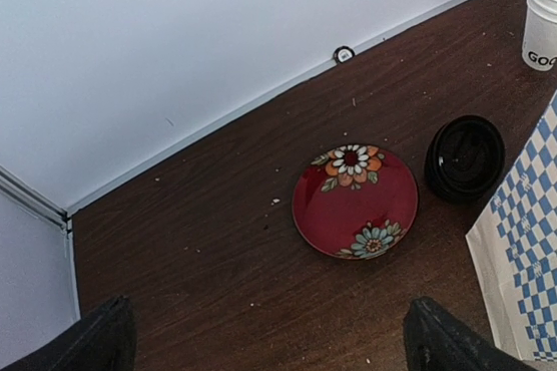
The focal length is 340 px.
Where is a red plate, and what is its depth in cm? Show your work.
Location: (355, 203)
Edge pixels: (293, 202), (417, 202)
Span in pixels = 417 - 293 = 124 px
True span ≈ 15.4 cm
Depth = focal length * true span / span in pixels = 340 * 15.4 / 124 = 42.2 cm
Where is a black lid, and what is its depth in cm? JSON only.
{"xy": [466, 152], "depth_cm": 33.7}
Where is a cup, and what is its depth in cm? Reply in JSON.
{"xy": [546, 32], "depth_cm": 36.4}
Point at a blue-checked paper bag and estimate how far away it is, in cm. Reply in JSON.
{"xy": [524, 236], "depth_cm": 19.6}
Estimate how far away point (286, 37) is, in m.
0.534
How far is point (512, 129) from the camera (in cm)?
39.2
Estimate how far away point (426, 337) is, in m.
0.077
